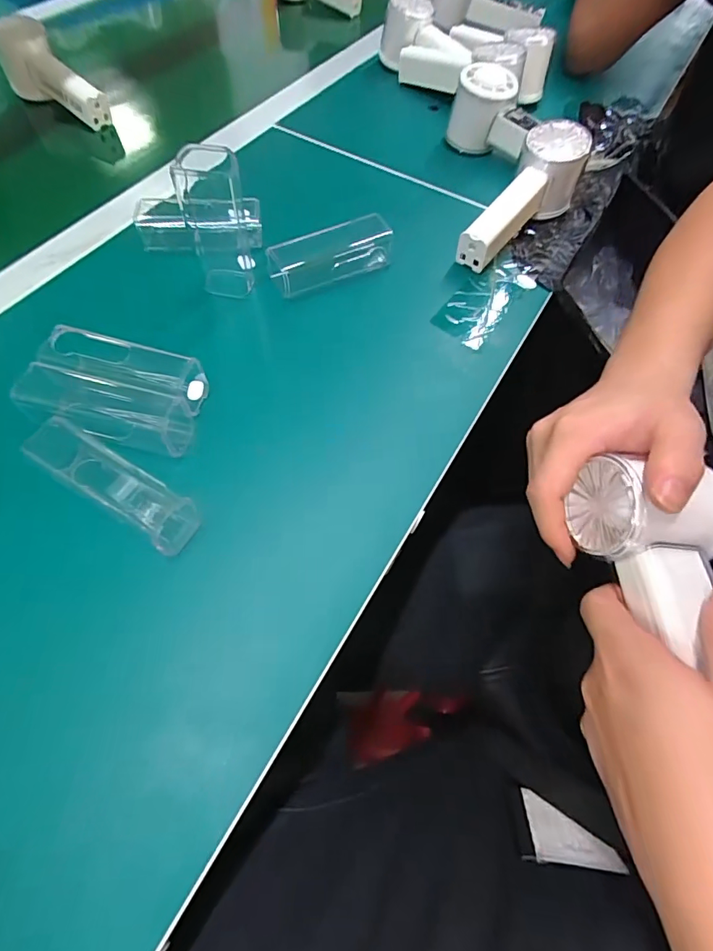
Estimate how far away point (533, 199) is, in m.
0.362
